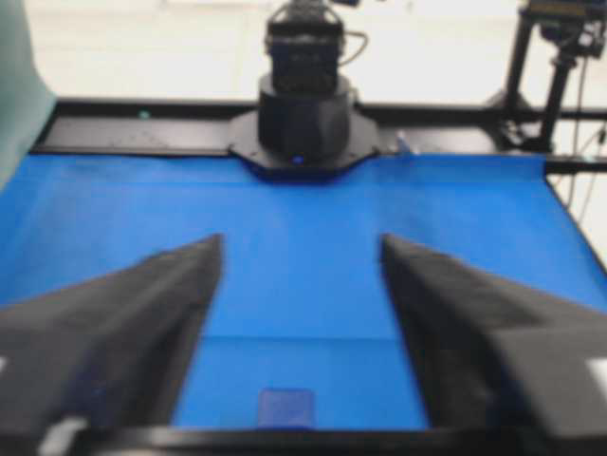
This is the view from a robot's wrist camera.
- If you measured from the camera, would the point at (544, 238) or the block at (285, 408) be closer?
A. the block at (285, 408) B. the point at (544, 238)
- A
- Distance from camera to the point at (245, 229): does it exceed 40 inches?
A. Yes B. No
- B
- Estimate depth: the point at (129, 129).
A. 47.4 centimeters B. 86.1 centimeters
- B
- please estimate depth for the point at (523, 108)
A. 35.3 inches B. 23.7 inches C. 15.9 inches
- A
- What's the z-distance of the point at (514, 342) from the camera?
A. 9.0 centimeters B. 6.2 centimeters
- A
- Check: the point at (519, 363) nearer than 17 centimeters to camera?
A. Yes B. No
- A
